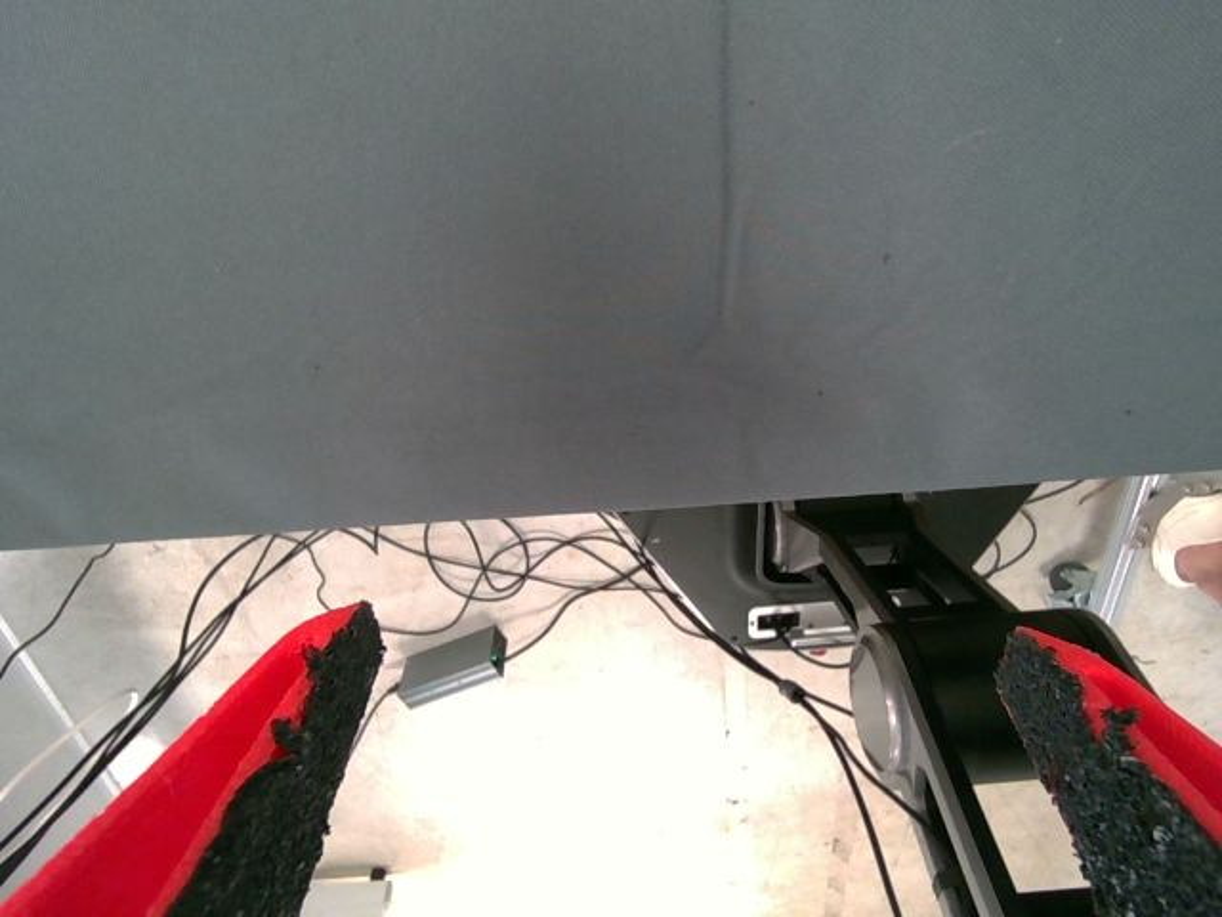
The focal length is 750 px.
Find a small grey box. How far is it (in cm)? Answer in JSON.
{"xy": [453, 669], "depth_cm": 139.8}
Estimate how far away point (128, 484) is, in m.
0.246
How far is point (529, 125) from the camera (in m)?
0.194
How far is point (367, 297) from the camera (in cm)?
21.6
